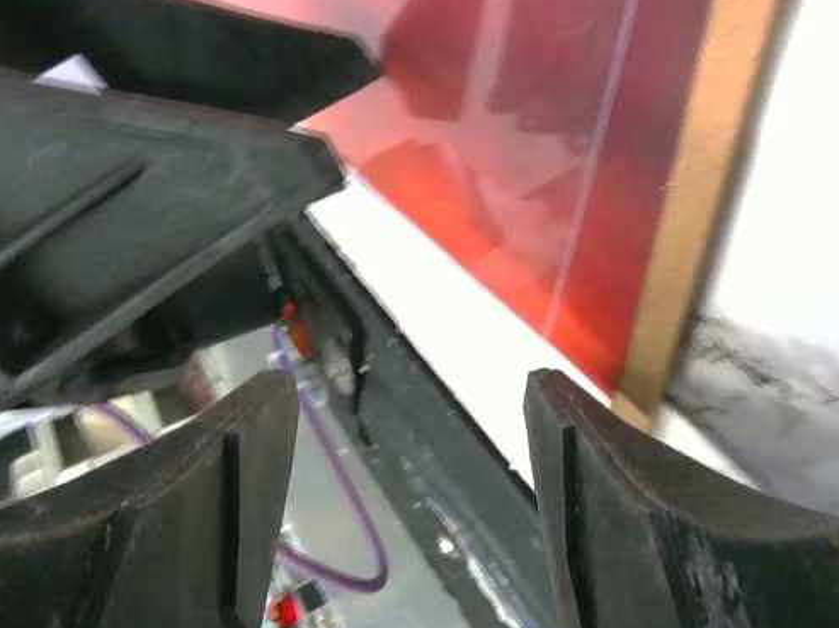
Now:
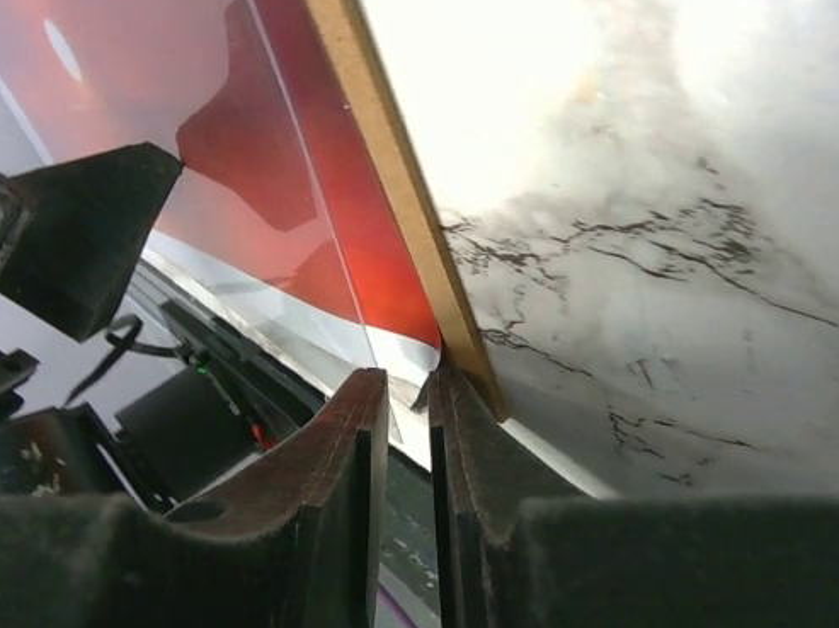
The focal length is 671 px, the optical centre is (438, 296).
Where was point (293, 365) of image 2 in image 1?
[380, 284]
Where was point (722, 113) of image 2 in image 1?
out of view
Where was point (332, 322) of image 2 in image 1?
[475, 291]
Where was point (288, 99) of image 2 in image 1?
[583, 127]
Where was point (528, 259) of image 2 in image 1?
[775, 383]
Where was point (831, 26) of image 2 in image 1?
out of view
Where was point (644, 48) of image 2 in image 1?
out of view
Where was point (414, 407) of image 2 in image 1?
[527, 396]
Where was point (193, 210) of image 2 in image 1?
[352, 110]
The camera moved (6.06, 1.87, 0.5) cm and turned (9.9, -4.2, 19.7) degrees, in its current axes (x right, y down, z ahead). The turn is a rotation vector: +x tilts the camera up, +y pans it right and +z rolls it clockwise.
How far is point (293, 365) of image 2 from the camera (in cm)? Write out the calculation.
In image 1: (380, 284)
Lens distortion: small
Without the rotation = (380, 284) rotated by (-9.9, 4.2, -19.7) degrees = (447, 411)
Shift in x = 447 − 293 = 154 px
Pixels from centre = 447 − 438 = 9 px
Depth = (focal length × move right − pixels from centre × move ahead) / shift = (671 × 6.06 − 9 × 0.5) / 154 = (4066.26 − 4.5) / 154 = 4061.76 / 154 = 26.4 cm
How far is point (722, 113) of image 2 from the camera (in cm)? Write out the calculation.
In image 1: out of view, so can't triangulate
Depth by eye ≈ 6.9 cm
